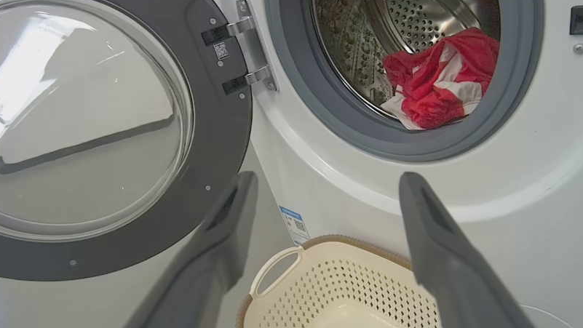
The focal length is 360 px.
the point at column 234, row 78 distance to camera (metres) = 0.49
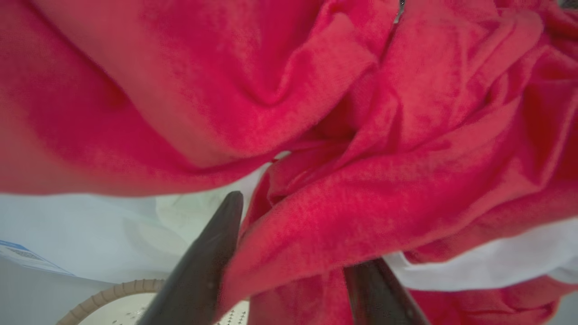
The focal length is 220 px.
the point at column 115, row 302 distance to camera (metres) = 0.17
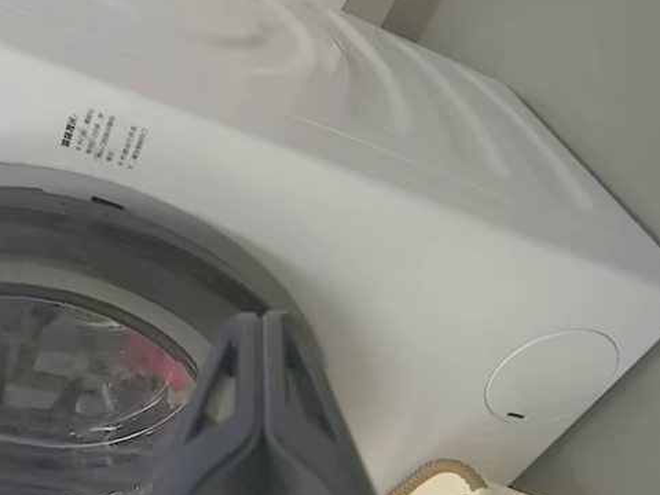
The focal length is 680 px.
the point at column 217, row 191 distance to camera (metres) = 0.40
